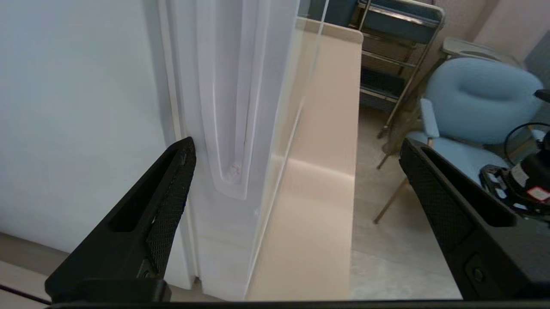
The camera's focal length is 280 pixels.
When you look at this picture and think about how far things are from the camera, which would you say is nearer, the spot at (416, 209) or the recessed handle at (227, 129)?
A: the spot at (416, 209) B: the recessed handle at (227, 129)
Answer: B: the recessed handle at (227, 129)
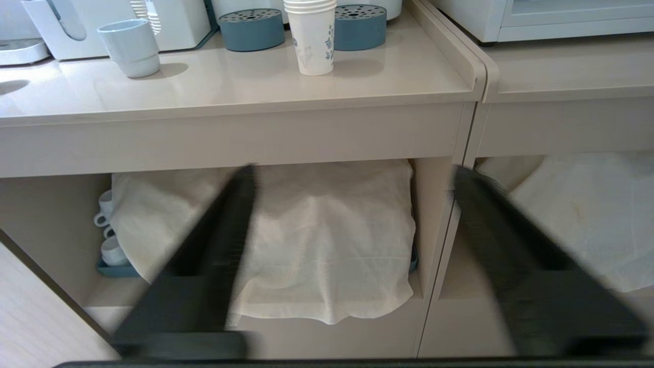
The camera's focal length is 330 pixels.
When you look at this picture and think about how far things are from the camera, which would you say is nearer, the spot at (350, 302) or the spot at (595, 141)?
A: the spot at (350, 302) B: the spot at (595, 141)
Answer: B: the spot at (595, 141)
